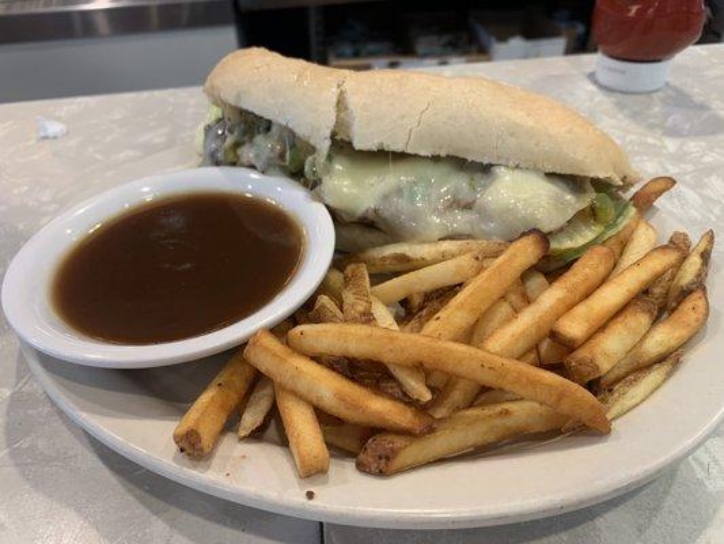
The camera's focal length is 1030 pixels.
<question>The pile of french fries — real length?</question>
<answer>Roughly 161 mm at its longest.</answer>
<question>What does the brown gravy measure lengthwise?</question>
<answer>It comes to about 88 mm.</answer>
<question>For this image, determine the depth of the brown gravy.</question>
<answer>Depth: 353 mm.</answer>
